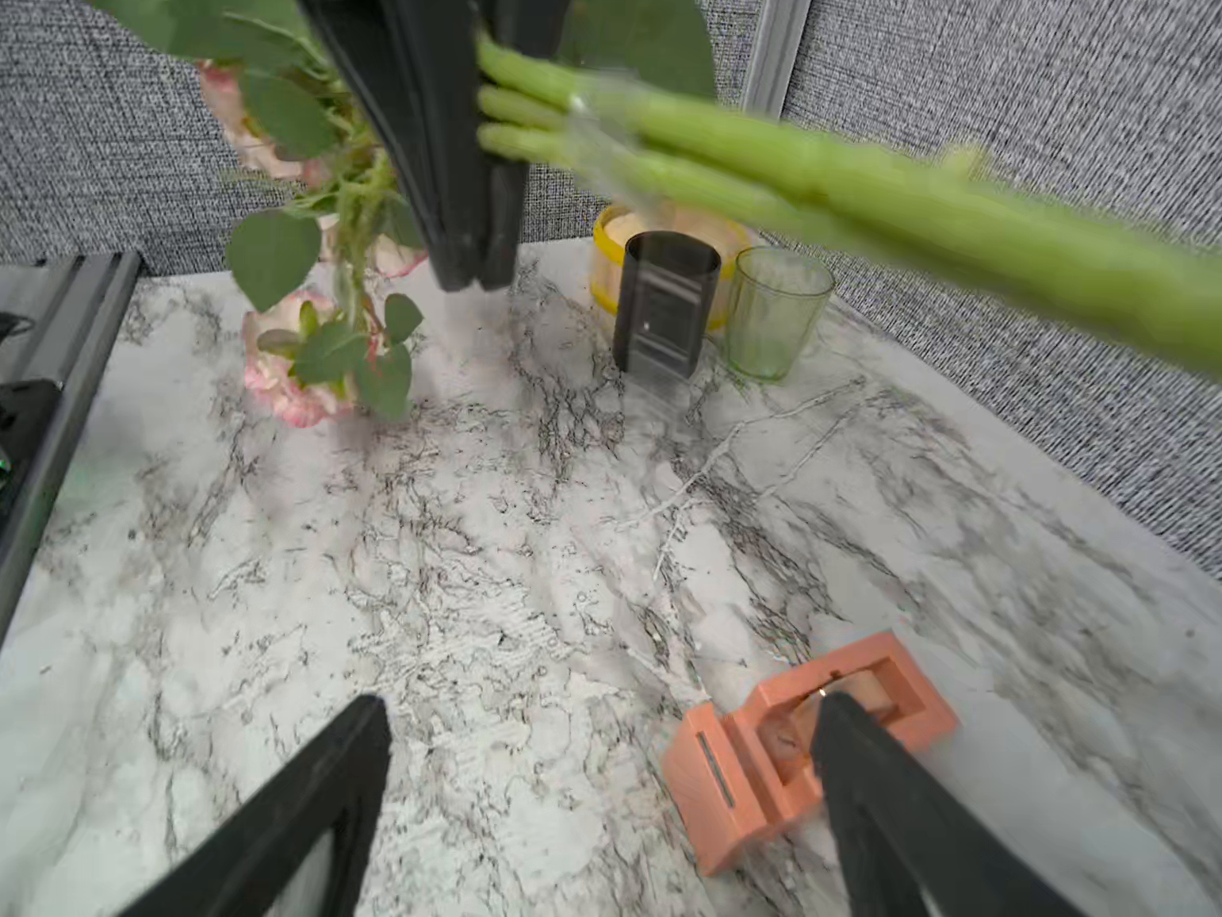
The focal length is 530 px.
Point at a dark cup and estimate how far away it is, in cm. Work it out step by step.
Location: (668, 312)
Opposite edges: (619, 300), (709, 311)
Size in the image = sqrt((709 - 619)^2 + (311 - 300)^2) = 91 px
Physical size: about 7.6 cm
Distance = focal length * physical size / size in the image = 530 * 7.6 / 91 = 44.3 cm
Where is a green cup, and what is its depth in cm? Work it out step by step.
Location: (775, 312)
Opposite edges: (728, 302), (813, 328)
Size in the image = sqrt((813 - 728)^2 + (328 - 302)^2) = 89 px
Physical size: about 7.5 cm
Distance = focal length * physical size / size in the image = 530 * 7.5 / 89 = 44.7 cm
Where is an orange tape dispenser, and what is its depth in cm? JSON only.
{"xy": [736, 772], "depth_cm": 20.7}
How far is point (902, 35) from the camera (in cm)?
56.8
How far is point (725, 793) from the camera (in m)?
0.202
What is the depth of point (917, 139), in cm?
56.8
